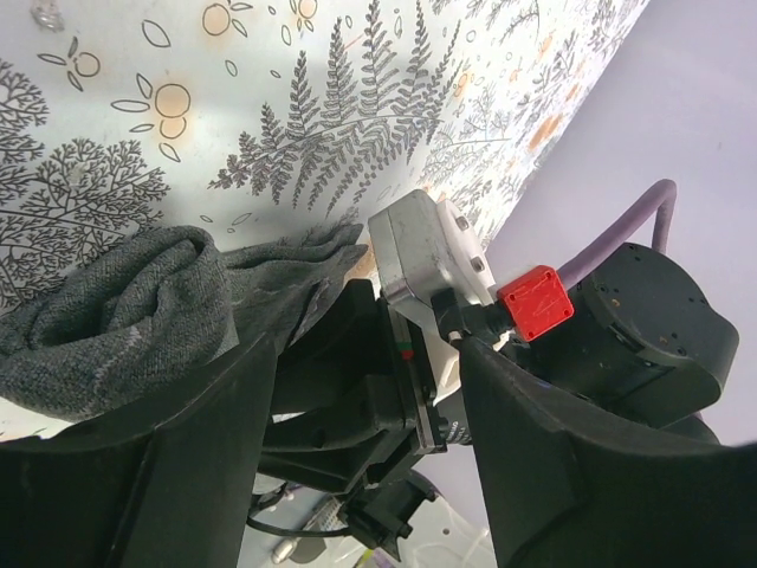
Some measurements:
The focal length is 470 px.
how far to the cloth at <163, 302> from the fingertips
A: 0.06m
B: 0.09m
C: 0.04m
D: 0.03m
A
